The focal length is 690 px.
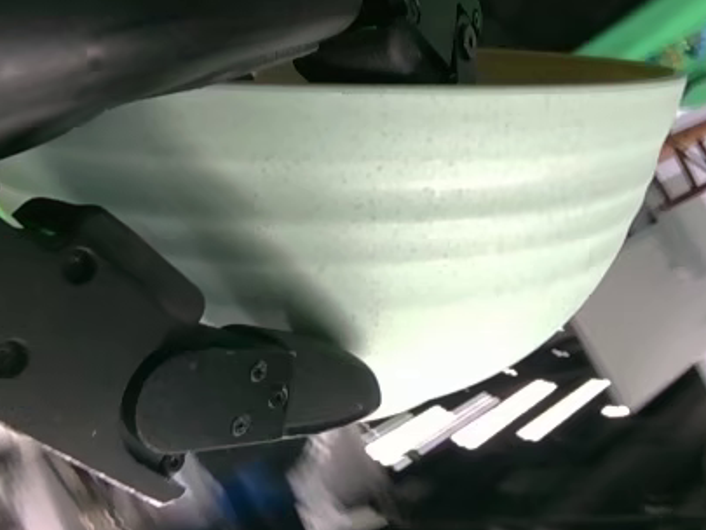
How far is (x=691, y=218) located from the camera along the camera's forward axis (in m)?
1.28

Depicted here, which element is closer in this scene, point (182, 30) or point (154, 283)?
point (182, 30)

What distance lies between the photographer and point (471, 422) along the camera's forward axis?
4.67 m

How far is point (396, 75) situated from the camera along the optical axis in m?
0.10

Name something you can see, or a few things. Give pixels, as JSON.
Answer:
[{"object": "bowl", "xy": [384, 231]}]

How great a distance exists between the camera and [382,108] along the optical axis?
0.281 feet

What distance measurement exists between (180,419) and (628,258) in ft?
4.14

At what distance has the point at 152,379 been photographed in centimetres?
7.9

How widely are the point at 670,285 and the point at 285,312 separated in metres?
1.28

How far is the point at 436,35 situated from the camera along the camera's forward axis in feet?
0.34

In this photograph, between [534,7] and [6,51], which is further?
[534,7]

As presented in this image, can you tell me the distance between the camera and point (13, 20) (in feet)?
0.16

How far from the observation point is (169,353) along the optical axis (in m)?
0.08

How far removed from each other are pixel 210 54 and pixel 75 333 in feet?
0.11

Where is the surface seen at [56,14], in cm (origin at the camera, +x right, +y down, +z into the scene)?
(-2.2, -1.8, 5.0)

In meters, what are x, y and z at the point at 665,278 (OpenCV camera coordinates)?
(0.571, 0.024, 1.241)

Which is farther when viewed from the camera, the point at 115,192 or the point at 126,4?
the point at 115,192
